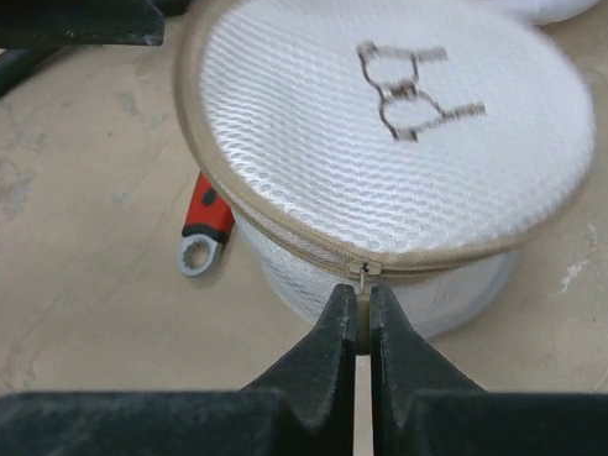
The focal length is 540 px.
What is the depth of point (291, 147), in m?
0.177
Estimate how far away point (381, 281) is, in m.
0.156
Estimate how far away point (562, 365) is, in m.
0.284
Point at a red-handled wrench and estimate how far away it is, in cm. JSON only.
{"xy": [208, 219], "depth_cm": 36.7}
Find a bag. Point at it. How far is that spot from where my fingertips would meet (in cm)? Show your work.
Where the fingertips would meet: pixel (363, 296), depth ≈ 15.0 cm
Bag: pixel (391, 136), depth ≈ 18.1 cm
Forward = object depth - fingertip depth = 18.1 - 15.0 = 3.1 cm
Right of the fingertips ≈ 0.9 cm
Down from the fingertips ≈ -5.1 cm
Distance = √(forward² + right² + down²) = √(3.1² + 0.9² + (-5.1)²) = 6.0 cm
